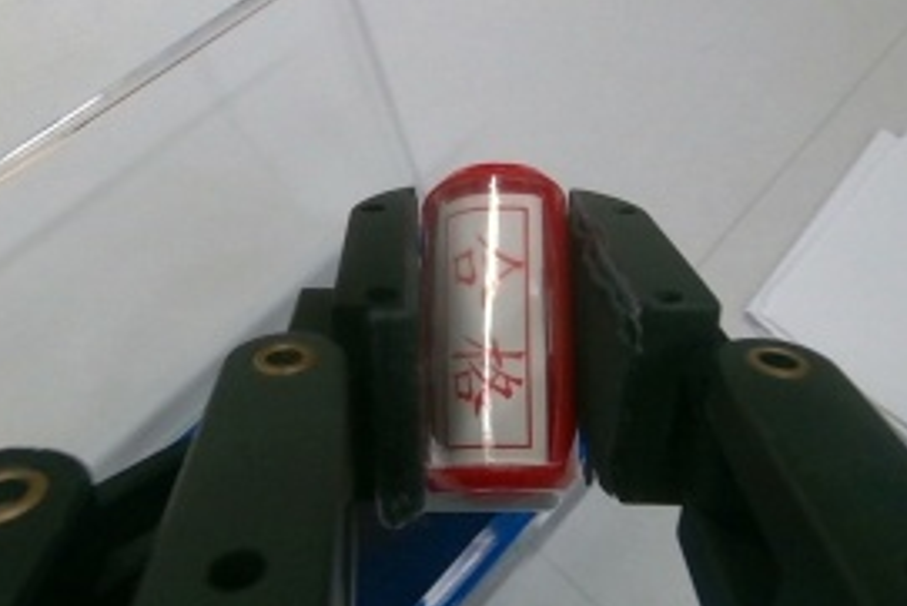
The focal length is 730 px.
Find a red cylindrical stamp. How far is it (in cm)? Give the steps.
Position in the image: (493, 212)
Opposite edges: (492, 165), (503, 489)
Size in the image = √((503 − 492)² + (489 − 165)²) = 324 px
True size ≈ 4.7 cm
Depth = focal length × true size / size in the image = 730 × 4.7 / 324 = 10.6 cm
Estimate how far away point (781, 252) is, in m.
0.240
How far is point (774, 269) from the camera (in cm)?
23.5
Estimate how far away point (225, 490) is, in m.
0.061
